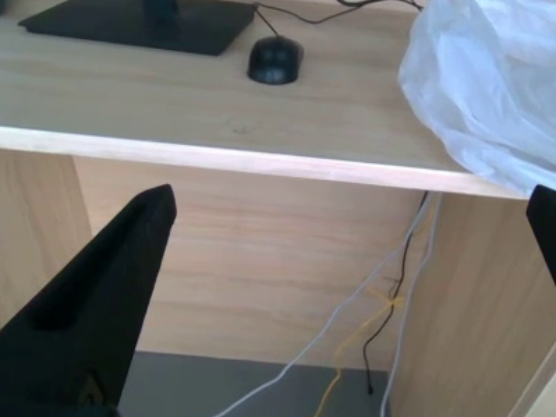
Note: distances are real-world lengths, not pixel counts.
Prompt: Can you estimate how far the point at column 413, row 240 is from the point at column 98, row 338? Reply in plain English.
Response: distance from the point at column 98, row 338 to the point at column 413, row 240 is roughly 84.2 cm

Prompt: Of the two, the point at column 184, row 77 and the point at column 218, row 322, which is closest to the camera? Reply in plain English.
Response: Between the point at column 184, row 77 and the point at column 218, row 322, the one more in the foreground is the point at column 184, row 77.

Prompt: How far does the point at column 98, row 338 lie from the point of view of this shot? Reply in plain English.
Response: The point at column 98, row 338 is at a depth of 8.6 cm.

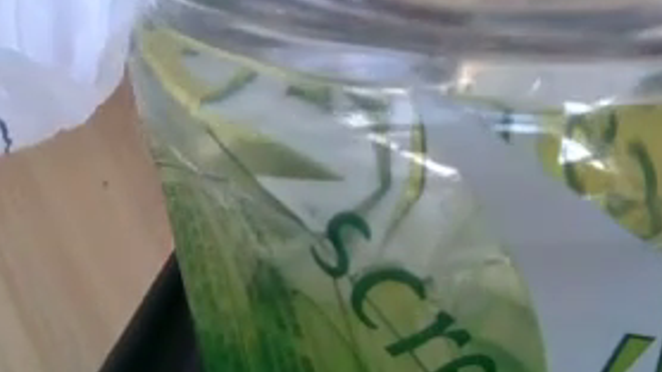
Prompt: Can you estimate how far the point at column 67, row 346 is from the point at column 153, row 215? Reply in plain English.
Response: distance from the point at column 153, row 215 to the point at column 67, row 346 is roughly 12.2 cm

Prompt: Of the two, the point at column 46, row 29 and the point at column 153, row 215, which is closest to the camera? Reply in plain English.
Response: Between the point at column 46, row 29 and the point at column 153, row 215, the one more in the foreground is the point at column 46, row 29.

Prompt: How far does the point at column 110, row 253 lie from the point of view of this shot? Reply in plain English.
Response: The point at column 110, row 253 is at a depth of 36.2 cm.

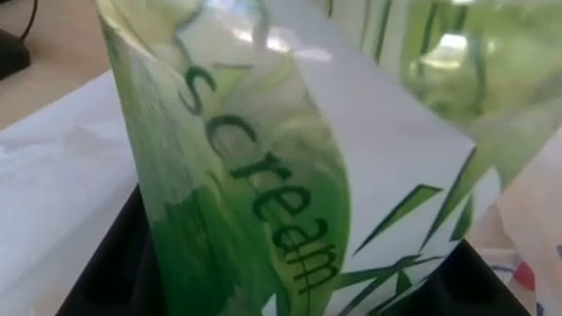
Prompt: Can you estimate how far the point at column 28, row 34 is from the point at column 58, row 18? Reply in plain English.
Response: distance from the point at column 58, row 18 to the point at column 28, row 34 is roughly 3.6 cm

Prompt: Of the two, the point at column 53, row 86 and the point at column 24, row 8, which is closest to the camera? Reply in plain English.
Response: Between the point at column 53, row 86 and the point at column 24, row 8, the one more in the foreground is the point at column 53, row 86.

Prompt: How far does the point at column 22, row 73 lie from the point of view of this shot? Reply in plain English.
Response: The point at column 22, row 73 is at a depth of 28.7 cm.

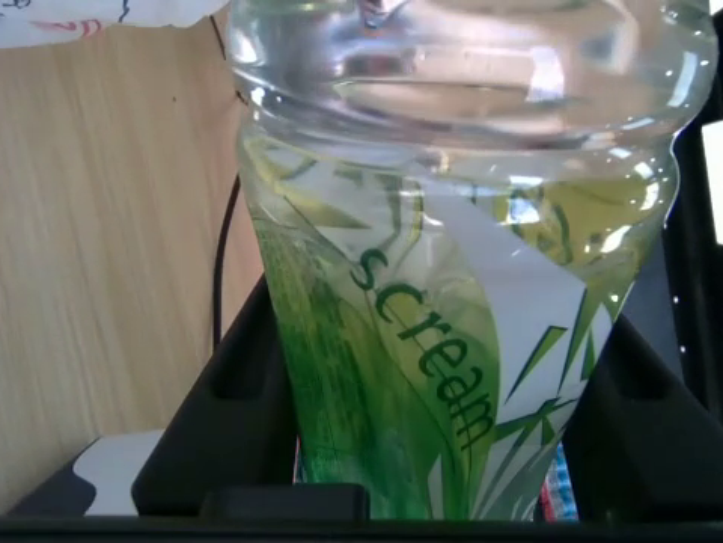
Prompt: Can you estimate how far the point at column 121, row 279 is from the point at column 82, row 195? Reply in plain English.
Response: distance from the point at column 82, row 195 to the point at column 121, row 279 is roughly 4.0 cm

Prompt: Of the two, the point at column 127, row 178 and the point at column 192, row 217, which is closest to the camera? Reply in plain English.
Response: Between the point at column 127, row 178 and the point at column 192, row 217, the one more in the foreground is the point at column 127, row 178.

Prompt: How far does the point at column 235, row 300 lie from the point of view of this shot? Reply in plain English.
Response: The point at column 235, row 300 is at a depth of 34.3 cm.

